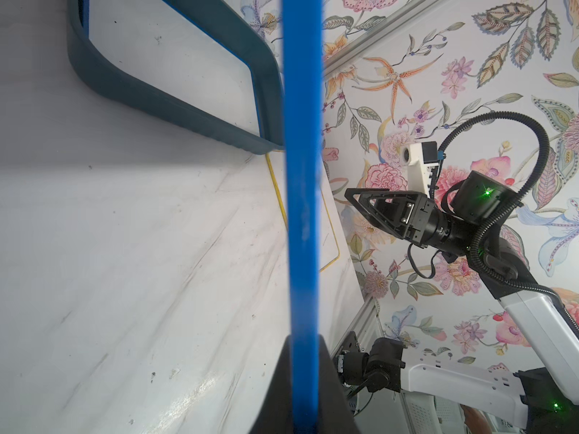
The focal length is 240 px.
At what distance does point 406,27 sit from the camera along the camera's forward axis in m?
0.673

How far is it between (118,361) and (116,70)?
0.281 metres

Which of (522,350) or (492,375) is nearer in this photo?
(492,375)

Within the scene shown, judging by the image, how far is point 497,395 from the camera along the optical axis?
389 millimetres

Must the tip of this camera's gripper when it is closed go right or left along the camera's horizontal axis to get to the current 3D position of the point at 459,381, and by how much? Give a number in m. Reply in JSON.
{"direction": "right", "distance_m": 0.302}

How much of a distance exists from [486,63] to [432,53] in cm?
13.7

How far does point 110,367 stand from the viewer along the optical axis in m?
0.258

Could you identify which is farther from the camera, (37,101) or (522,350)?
(522,350)

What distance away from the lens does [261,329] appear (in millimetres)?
418

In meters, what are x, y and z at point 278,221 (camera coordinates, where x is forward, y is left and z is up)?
(0.524, 0.023, -0.008)

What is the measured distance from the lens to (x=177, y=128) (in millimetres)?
384

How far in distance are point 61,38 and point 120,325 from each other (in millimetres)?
309

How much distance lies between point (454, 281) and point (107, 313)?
809 millimetres

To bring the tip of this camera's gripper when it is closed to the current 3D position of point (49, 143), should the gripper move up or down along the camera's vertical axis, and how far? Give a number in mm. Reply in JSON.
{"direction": "up", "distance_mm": 118}

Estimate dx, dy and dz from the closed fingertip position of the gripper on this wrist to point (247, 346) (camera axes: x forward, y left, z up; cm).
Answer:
(29.2, 7.1, -14.0)

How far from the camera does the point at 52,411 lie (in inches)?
8.76

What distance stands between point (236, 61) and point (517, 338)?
979 mm

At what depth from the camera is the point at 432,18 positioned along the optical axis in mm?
635

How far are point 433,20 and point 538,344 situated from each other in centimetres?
75.0

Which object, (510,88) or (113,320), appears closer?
(113,320)

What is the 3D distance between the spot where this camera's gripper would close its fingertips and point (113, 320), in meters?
0.261

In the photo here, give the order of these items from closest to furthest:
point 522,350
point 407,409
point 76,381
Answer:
point 76,381 → point 522,350 → point 407,409

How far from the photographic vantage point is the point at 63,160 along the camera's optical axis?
26.7 centimetres

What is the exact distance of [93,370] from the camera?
247 millimetres

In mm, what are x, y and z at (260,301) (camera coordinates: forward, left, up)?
(430, 50, -137)

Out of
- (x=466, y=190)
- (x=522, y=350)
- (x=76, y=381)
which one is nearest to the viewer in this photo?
(x=76, y=381)

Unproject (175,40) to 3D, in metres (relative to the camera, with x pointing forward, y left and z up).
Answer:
(0.412, 0.188, 0.275)
